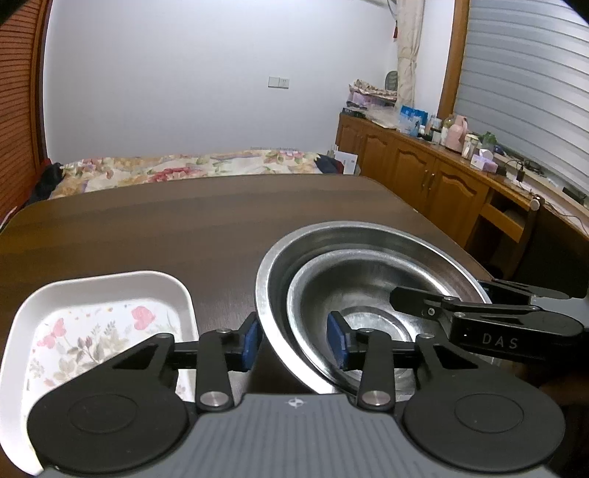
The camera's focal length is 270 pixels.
The smaller bowl at pixel column 368, row 294 vs the point at column 392, row 78, which is nearer the lens?
Answer: the smaller bowl at pixel column 368, row 294
Which is the far one, the point at column 363, row 103 or the table at pixel column 184, row 228?
Answer: the point at column 363, row 103
When you look at this picture and think about how far things are from the camera, which would you say is nearer, the point at column 335, row 194 or the big steel bowl at pixel column 279, row 257?
Answer: the big steel bowl at pixel column 279, row 257
how much farther is the point at column 476, row 63 compared to the flowered white plate at pixel column 99, row 323
Answer: 1.07 metres
Can you tell how far the point at column 447, row 211 is from the camera?
Answer: 1.30 metres
The point at column 459, row 57 — depth?
Answer: 1.32 metres
Estimate the real-world distance between the point at column 363, row 103 and the smaller bowl at pixel column 368, row 294.
Answer: 2.14 metres
